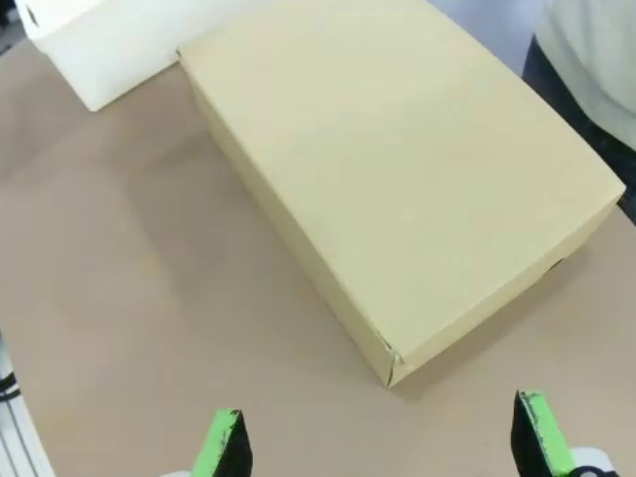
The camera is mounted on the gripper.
- Of the box seen at (x=400, y=151) and pixel (x=128, y=298), which one is farther from the camera?
= pixel (x=128, y=298)
- Work out how far pixel (x=456, y=293) is from pixel (x=617, y=364). (in meters) Number only.
= 0.210
- How far does pixel (x=456, y=293) lie from the point of view of this shot? (in meters) Number only.
= 0.297
- distance camera pixel (x=155, y=246)
(in meters) Number only.
= 0.472
- How far away from the viewer does pixel (x=559, y=338) sit? (in meters) Number only.
= 0.392
- Estimate the distance that separates the box seen at (x=400, y=151) and pixel (x=559, y=338). (in meters) Number only.
= 0.217
- Where along the depth axis is pixel (x=536, y=224), counting from the camera? (in meters) Number only.
= 0.312
